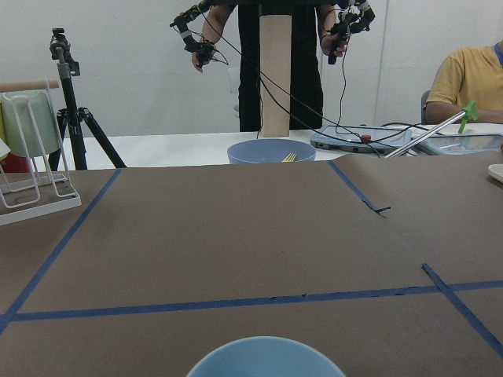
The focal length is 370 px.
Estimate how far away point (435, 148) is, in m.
1.021
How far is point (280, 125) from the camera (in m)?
1.269
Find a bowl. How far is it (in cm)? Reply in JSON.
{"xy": [259, 151], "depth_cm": 87.8}
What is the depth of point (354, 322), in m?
0.310
